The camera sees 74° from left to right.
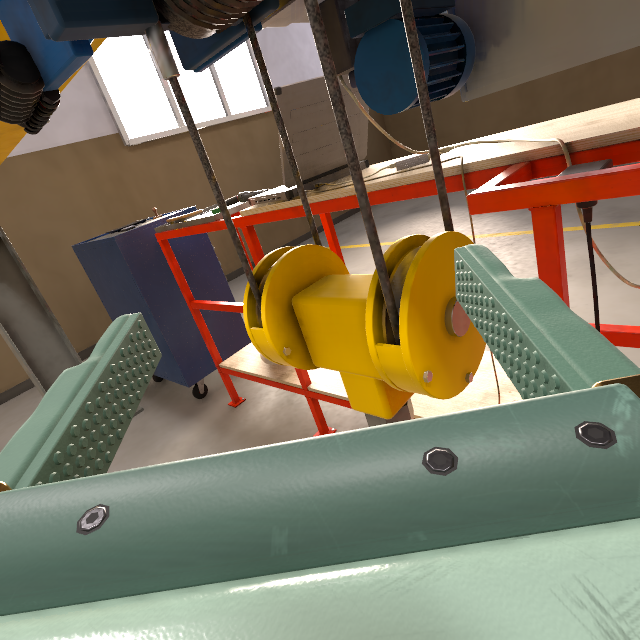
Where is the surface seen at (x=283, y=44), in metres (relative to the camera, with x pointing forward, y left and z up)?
(5.036, 0.434, 3.274)

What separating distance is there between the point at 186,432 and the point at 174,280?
0.765 meters

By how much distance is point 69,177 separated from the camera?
3561 millimetres

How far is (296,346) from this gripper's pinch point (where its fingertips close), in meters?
0.340

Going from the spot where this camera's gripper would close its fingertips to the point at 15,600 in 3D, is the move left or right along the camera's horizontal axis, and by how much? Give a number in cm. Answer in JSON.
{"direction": "left", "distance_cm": 3.1}

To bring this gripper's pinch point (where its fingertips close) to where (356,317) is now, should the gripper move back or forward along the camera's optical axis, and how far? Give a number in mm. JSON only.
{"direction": "forward", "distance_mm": 261}

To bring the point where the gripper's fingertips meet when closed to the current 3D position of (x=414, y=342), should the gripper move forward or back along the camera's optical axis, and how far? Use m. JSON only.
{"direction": "forward", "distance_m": 0.184}

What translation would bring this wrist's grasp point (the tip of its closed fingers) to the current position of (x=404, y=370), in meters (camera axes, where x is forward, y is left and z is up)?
(0.196, -0.077, -0.047)

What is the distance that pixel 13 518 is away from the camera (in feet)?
0.212

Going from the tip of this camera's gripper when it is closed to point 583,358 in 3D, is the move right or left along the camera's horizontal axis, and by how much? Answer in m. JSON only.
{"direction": "right", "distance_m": 0.061}

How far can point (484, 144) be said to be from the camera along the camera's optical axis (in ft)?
3.314

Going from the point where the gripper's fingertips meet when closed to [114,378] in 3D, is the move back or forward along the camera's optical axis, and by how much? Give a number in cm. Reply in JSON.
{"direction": "back", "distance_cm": 2.5}

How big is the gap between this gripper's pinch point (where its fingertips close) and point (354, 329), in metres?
0.275

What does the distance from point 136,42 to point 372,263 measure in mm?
2953

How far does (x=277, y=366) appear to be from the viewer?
74.15 inches

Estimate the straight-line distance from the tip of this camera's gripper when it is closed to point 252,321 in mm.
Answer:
340

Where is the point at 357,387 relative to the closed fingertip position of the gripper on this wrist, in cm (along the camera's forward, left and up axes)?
(31.7, -4.9, -8.0)

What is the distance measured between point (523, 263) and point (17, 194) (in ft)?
12.369

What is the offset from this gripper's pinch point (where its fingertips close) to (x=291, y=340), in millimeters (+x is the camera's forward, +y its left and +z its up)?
(331, 25, -29)

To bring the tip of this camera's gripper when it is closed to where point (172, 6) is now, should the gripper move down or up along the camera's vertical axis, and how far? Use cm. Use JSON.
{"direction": "up", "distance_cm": 26.7}
